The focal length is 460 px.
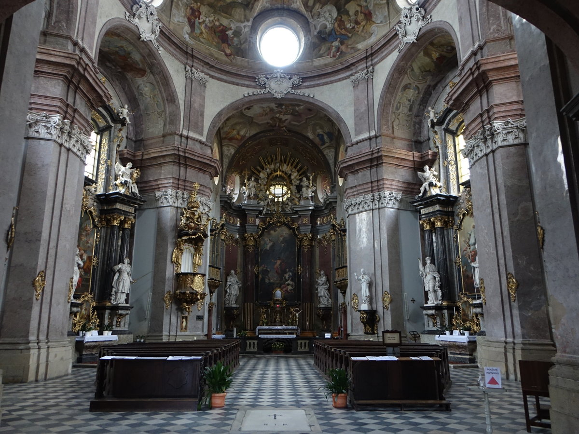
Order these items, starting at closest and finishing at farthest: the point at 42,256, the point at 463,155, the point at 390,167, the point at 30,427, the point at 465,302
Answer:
the point at 30,427, the point at 42,256, the point at 463,155, the point at 465,302, the point at 390,167

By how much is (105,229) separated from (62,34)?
718 cm

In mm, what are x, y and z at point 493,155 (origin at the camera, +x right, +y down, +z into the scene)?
(4825, -1441, 10844)

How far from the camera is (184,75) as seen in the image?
62.1 ft

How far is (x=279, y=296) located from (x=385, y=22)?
1402cm

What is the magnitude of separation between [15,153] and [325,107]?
53.4ft

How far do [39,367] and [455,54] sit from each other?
53.9ft

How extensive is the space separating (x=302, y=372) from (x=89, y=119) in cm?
891

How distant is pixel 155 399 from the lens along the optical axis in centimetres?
709

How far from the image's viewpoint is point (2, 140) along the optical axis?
544 centimetres

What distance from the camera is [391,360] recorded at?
7.09 meters

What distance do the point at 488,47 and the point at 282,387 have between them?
30.9ft

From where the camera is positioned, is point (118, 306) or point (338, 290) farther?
point (338, 290)

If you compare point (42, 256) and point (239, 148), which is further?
point (239, 148)

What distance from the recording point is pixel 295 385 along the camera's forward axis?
389 inches

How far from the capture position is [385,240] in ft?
56.6

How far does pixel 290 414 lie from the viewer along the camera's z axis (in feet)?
21.8

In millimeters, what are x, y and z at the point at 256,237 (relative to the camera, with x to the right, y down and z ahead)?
(-1801, 1107, 25391)

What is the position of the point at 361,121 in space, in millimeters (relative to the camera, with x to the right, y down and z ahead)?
(3001, -4012, 19234)

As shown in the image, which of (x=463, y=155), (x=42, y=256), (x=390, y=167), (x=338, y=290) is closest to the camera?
(x=42, y=256)

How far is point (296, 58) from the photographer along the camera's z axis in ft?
70.5

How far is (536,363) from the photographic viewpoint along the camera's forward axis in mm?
5594

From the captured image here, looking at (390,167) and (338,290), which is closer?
(390,167)
